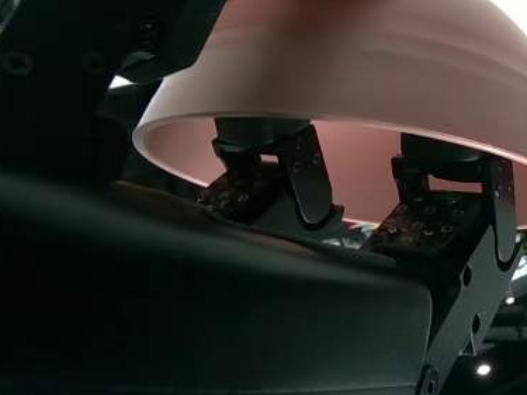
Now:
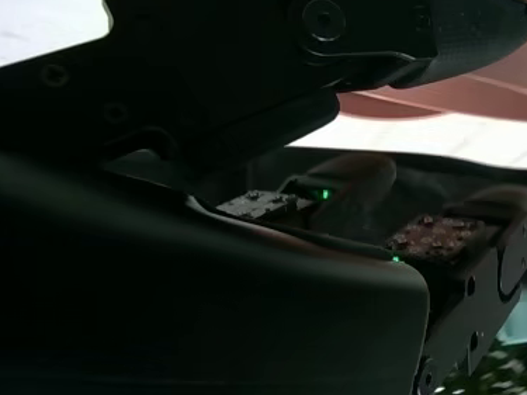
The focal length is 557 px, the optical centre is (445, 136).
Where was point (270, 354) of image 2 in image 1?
on the gripper
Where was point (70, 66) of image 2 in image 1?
on the gripper
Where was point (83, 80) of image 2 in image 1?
on the gripper
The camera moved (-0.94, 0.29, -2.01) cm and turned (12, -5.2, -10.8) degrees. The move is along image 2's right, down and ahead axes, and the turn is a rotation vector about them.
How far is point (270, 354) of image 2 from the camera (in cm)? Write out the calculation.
In image 1: it moves with the camera, so can't triangulate
Depth by eye ≈ 6.8 cm
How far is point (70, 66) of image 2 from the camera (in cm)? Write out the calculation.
In image 1: it moves with the camera, so can't triangulate
Depth by eye ≈ 6.8 cm
